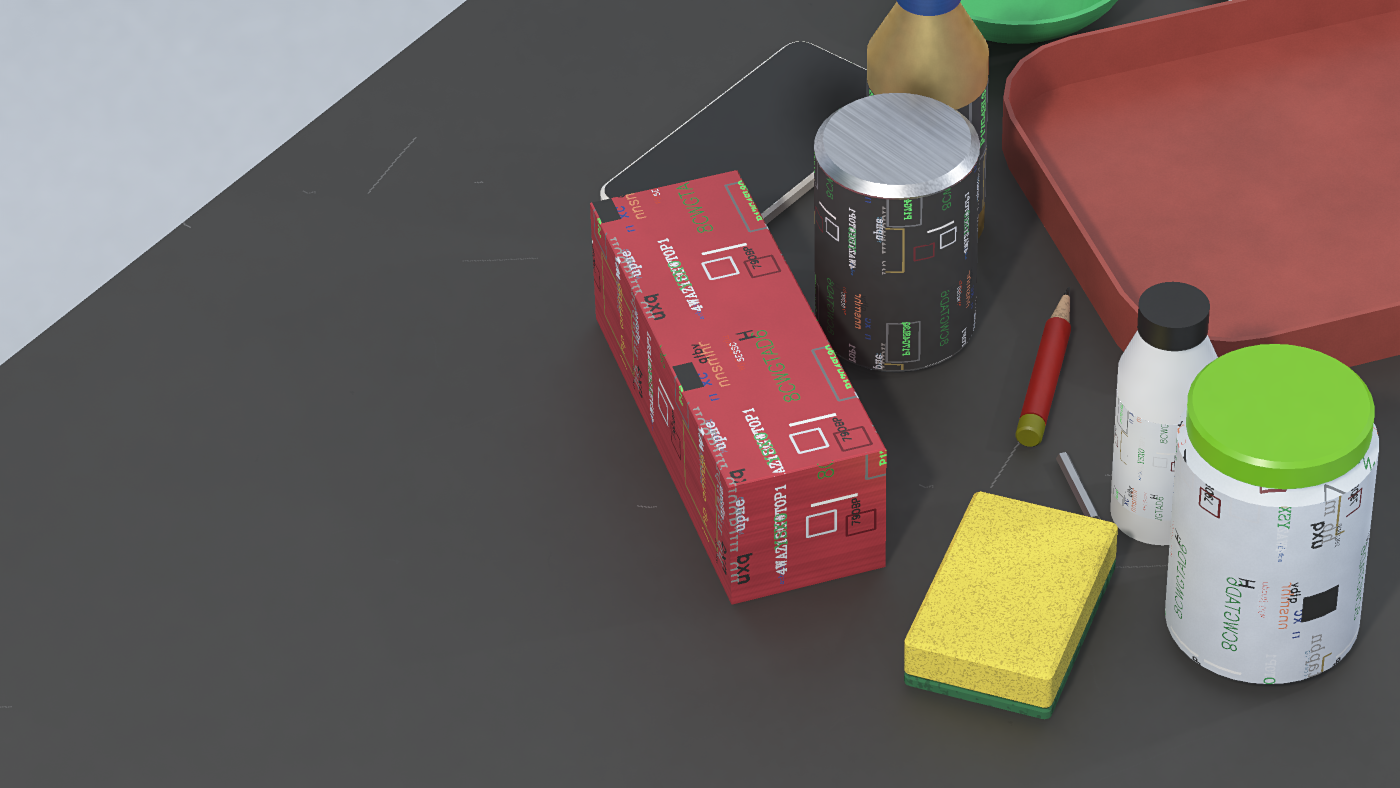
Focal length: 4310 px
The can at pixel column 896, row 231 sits 6ft from the camera.
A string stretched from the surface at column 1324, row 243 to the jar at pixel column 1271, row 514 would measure 1ft.
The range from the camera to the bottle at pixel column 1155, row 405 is 6ft.
